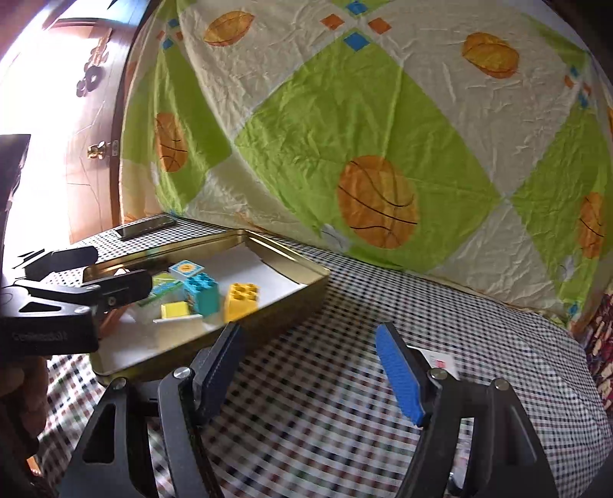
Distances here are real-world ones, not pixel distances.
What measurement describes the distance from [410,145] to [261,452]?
441 mm

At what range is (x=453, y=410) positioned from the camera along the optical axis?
5.3 centimetres

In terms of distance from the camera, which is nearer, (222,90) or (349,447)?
(349,447)

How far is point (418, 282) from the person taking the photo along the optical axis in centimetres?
42.6

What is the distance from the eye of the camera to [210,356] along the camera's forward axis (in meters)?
0.08

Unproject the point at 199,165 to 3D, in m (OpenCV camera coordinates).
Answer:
(-0.255, -0.228, 0.470)

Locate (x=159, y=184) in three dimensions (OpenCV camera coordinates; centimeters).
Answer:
(-40.1, -21.3, 51.3)

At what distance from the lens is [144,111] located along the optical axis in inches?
17.33

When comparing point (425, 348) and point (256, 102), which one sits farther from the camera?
point (256, 102)

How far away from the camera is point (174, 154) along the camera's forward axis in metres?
0.47

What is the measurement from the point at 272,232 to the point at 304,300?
276 mm

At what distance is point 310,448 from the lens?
13.9 cm

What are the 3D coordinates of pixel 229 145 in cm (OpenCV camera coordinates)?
(-17.3, -25.5, 44.1)

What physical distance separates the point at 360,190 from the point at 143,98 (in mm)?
663

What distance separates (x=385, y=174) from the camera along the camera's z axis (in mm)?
363

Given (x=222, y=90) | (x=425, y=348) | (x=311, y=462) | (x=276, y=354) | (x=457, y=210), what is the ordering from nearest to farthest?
(x=311, y=462), (x=276, y=354), (x=425, y=348), (x=457, y=210), (x=222, y=90)

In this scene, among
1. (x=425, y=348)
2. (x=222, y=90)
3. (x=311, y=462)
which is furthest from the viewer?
(x=222, y=90)

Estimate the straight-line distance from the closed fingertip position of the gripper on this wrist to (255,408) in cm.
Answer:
10.1

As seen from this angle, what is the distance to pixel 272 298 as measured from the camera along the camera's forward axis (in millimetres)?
304

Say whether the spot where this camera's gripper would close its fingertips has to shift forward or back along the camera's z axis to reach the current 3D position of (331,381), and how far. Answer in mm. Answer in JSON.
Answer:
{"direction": "forward", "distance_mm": 76}

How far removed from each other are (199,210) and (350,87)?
0.42 meters

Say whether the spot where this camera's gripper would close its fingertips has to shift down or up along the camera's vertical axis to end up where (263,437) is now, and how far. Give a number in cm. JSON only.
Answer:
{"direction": "down", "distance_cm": 9.6}

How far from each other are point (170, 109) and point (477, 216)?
2.351ft

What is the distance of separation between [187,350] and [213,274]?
0.18m

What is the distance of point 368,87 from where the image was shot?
0.31m

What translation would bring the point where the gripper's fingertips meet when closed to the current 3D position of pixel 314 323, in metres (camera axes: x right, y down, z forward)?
(0.005, 0.037, 0.152)

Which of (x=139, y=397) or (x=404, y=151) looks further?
(x=404, y=151)
